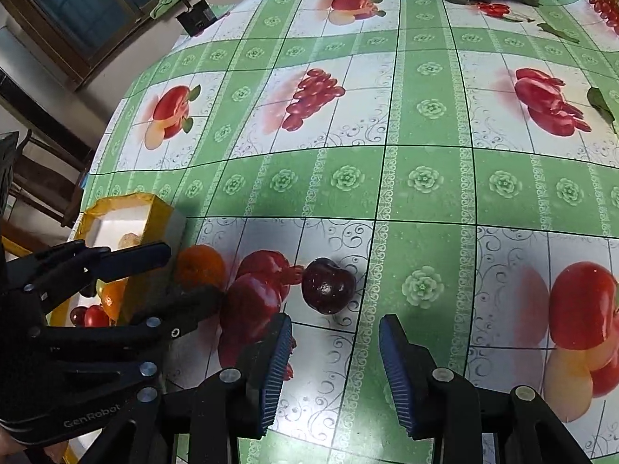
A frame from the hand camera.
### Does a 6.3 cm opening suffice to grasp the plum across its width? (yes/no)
Yes

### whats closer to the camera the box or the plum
The plum

